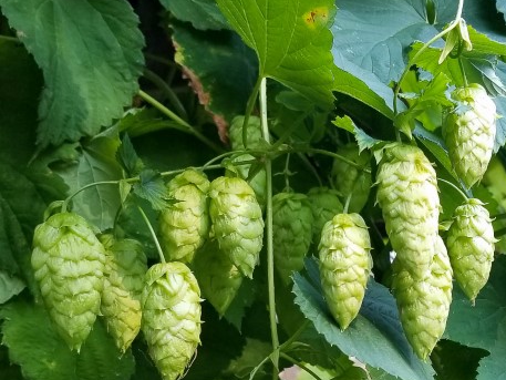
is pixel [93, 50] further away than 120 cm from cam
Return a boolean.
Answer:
False
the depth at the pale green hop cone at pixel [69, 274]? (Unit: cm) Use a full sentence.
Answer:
The pale green hop cone at pixel [69, 274] lies at roughly 49 cm from the camera.
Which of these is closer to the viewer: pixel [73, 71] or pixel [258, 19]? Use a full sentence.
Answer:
From the camera's viewpoint, the closer of pixel [73, 71] and pixel [258, 19] is pixel [258, 19].
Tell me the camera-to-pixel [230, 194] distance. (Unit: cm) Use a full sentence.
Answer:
Along the camera's viewing axis, pixel [230, 194] is 51 cm out.
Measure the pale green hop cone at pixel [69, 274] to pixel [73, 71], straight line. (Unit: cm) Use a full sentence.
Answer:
The straight-line distance between the pale green hop cone at pixel [69, 274] and pixel [73, 71] is 15 cm.
